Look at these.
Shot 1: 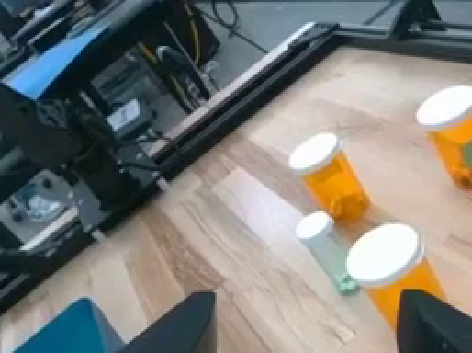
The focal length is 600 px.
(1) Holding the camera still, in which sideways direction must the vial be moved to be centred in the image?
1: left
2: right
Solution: 1: left
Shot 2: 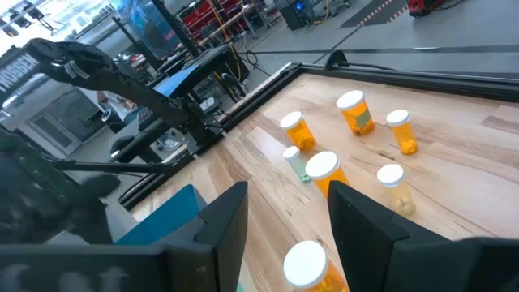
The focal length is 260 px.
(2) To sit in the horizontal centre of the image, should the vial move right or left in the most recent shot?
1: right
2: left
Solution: 2: left
